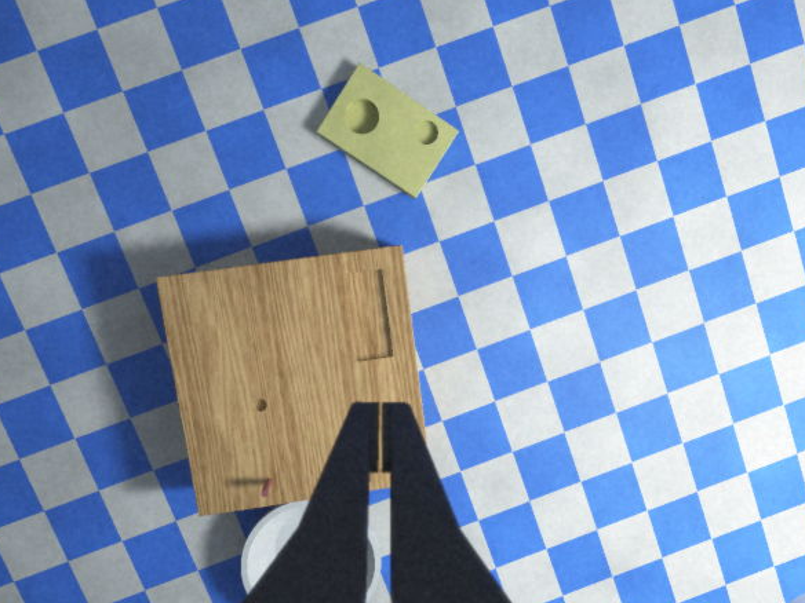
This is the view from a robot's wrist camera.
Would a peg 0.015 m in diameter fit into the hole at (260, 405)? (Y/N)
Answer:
N.
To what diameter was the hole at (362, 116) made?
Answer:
0.022 m.
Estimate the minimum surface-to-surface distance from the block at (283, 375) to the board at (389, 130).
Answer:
0.033 m.
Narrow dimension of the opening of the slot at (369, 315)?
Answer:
0.023 m.
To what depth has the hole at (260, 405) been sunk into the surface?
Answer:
0.004 m.
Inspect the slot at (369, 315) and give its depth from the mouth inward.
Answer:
0.003 m.
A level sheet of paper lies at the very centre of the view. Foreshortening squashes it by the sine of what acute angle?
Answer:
82°.
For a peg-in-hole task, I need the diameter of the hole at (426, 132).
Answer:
0.015 m.
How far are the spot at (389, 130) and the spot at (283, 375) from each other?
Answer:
0.170 m.
